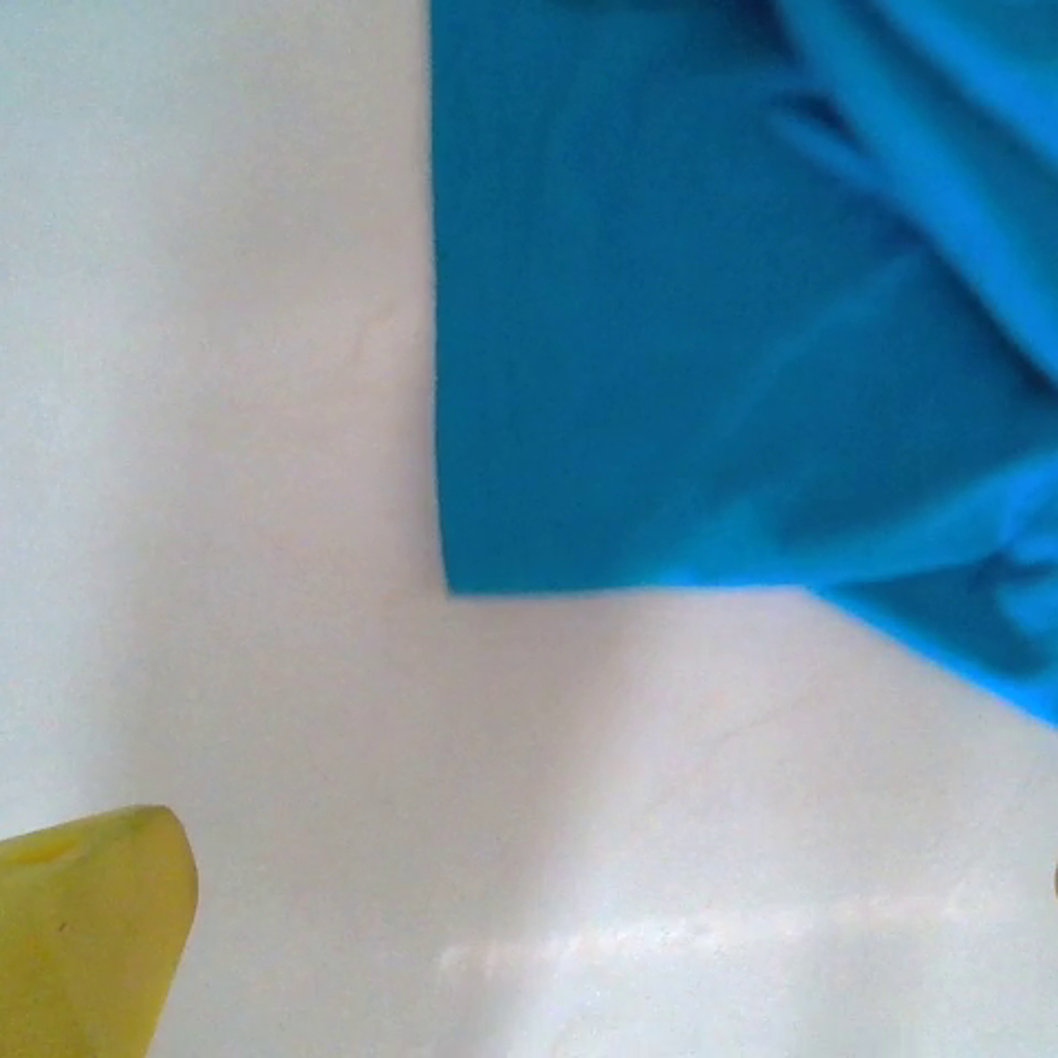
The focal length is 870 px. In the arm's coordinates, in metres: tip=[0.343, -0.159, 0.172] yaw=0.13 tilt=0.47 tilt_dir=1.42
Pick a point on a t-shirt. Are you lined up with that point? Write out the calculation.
T-shirt: pixel (829, 375)
Going straight down, the gripper lands at: (548, 655)
Error right in the picture ≈ 0.081 m
Error up in the picture ≈ 0.077 m
Picture right, in the arm's axes = (cos(yaw), sin(yaw)) = (cos(0.13), sin(0.13)) = (0.992, 0.130)
Picture up, in the arm's axes = (-sin(yaw), cos(yaw)) = (-0.130, 0.992)
Move = error right * picture right + error up * picture up = 0.081 * (0.992, 0.130) + 0.077 * (-0.130, 0.992) = (0.070, 0.087) m
New position = tip + move = (0.343, -0.159) + (0.070, 0.087) = (0.413, -0.072) m
Length of the move = sqrt(0.070^2 + 0.087^2) = 0.112 m
Lined up (within 0.02 m)? 0.112 >= 0.02, so no
